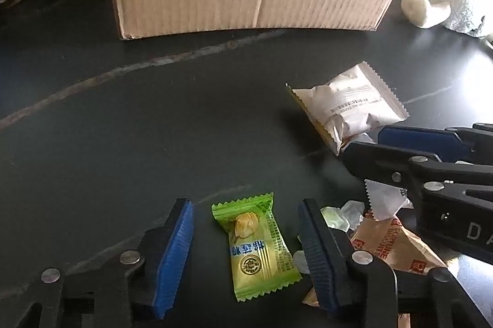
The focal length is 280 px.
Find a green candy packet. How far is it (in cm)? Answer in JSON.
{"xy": [256, 245], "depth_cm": 11.7}
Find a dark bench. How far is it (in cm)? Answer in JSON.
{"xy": [44, 144], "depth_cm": 13.7}
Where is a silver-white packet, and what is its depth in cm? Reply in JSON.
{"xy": [348, 108], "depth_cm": 14.7}
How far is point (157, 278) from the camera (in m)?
0.07
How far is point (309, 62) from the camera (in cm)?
20.4
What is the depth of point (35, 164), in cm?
12.9
